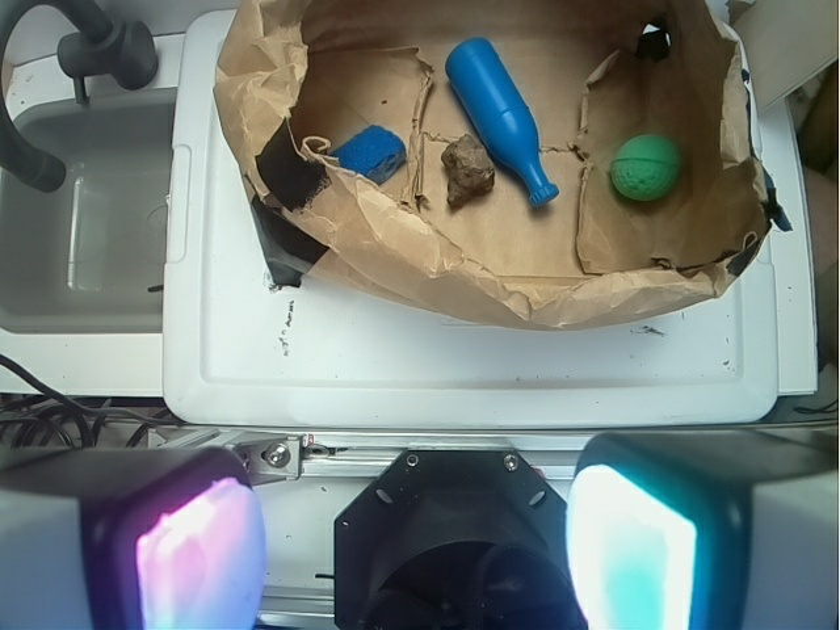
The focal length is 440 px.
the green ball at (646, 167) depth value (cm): 24.5
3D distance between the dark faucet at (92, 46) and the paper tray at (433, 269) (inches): 12.1
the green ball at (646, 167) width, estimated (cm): 4.0
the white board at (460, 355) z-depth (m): 0.276
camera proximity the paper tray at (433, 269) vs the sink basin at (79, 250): paper tray
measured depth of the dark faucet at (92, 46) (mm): 275
